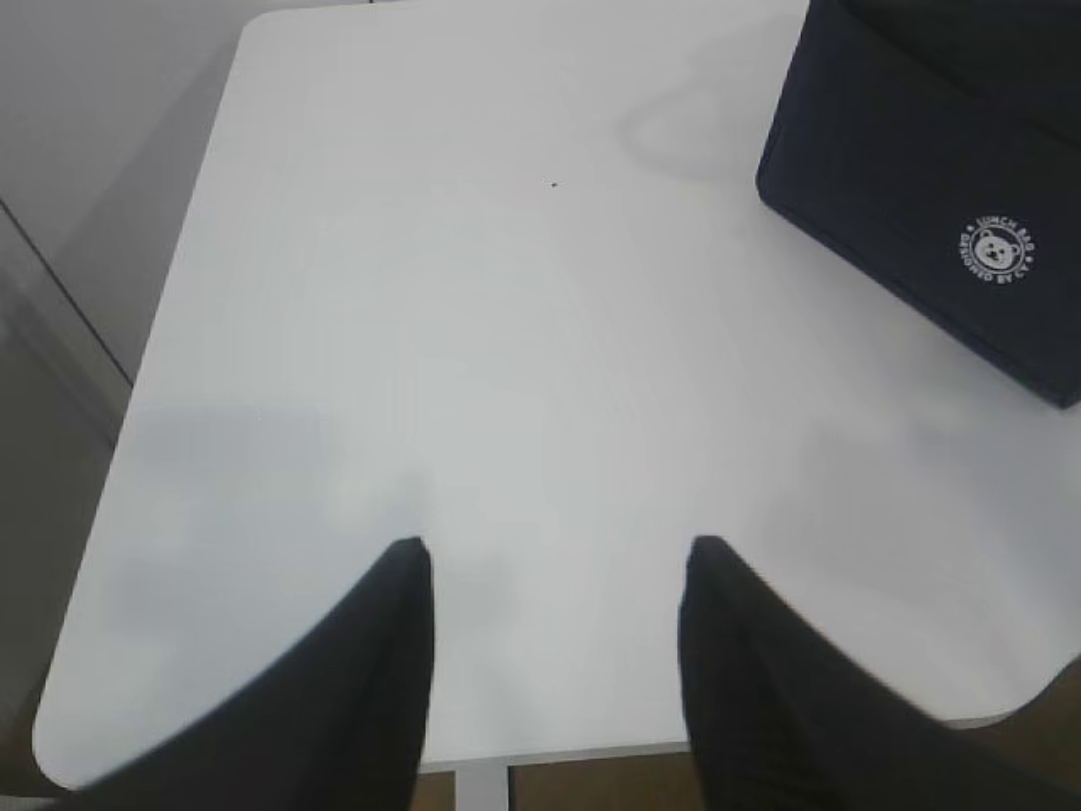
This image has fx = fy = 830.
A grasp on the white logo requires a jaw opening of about 3.0 centimeters.
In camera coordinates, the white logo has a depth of 35.4 centimeters.
